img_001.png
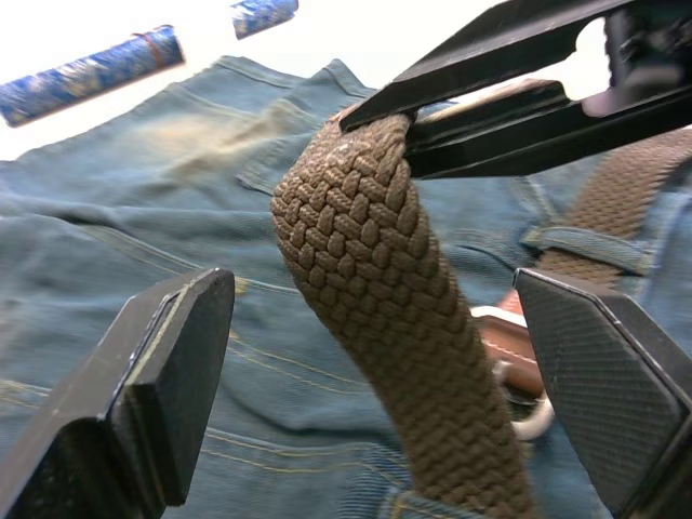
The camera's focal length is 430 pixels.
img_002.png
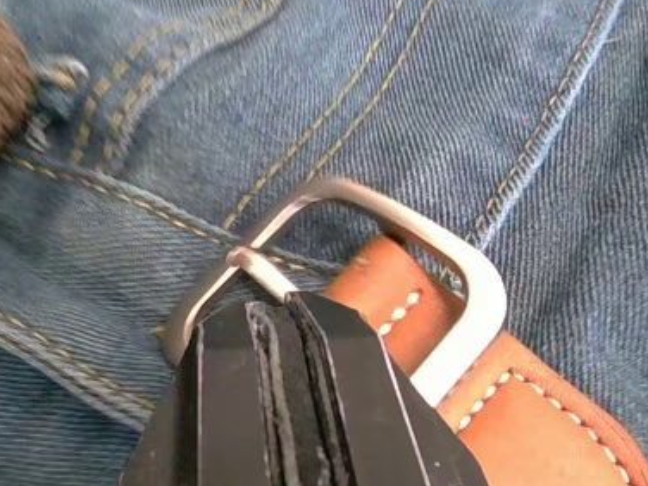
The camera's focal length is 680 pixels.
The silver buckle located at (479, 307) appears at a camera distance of 10.3 cm.
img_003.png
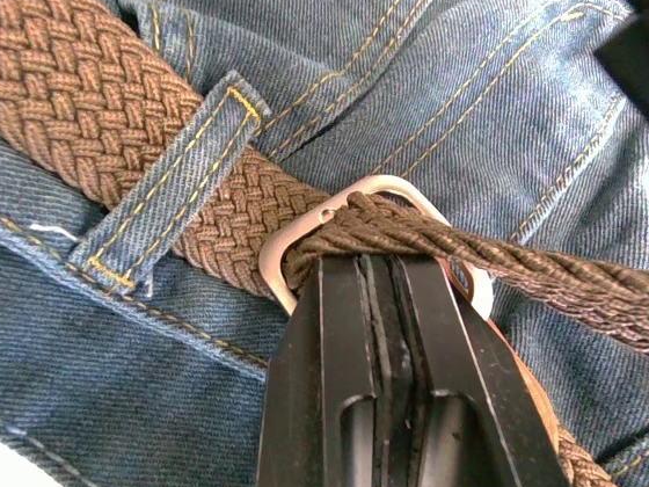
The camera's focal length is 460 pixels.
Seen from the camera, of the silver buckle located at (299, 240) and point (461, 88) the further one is point (461, 88).
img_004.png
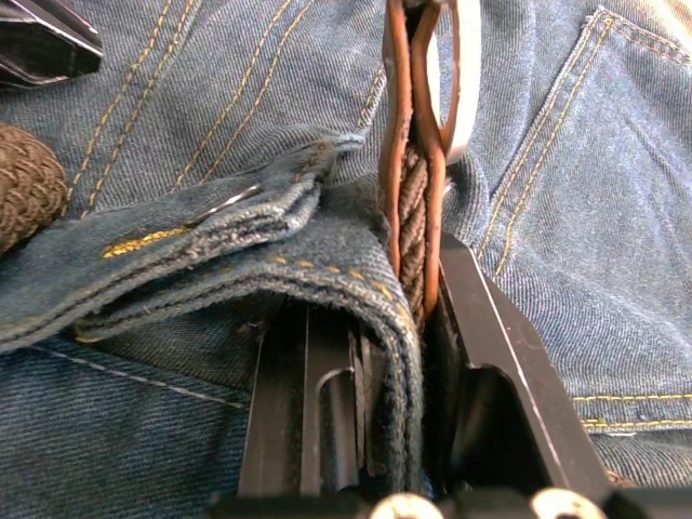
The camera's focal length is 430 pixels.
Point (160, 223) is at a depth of 7.8 cm.
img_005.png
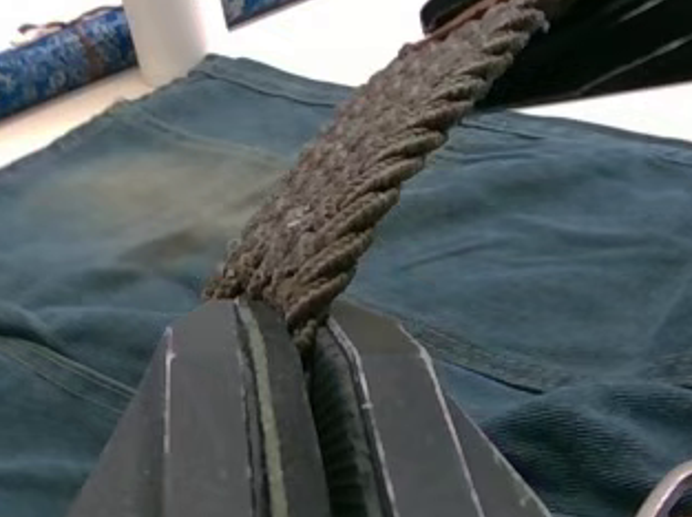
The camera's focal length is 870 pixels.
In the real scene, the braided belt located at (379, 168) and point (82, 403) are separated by 21.7 cm, point to point.
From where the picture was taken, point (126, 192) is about 43.5 cm away.
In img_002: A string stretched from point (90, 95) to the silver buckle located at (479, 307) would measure 8.5 cm.
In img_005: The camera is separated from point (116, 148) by 48.4 cm.
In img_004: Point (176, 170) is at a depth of 10.9 cm.
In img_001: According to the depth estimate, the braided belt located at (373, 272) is 9.3 cm from the camera.
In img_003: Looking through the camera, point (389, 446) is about 6.4 cm away.
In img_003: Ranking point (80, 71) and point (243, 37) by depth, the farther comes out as point (243, 37).
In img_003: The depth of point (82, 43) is 8.9 cm.
